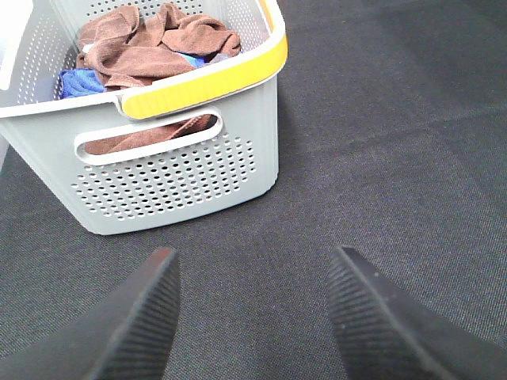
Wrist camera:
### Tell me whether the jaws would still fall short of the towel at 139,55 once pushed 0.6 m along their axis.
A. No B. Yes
A

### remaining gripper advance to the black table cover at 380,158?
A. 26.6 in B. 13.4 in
B

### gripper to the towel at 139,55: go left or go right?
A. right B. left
B

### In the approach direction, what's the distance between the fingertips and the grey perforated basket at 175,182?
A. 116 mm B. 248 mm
B

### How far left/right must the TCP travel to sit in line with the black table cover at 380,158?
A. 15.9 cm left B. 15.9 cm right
B

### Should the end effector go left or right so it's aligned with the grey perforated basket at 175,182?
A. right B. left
B

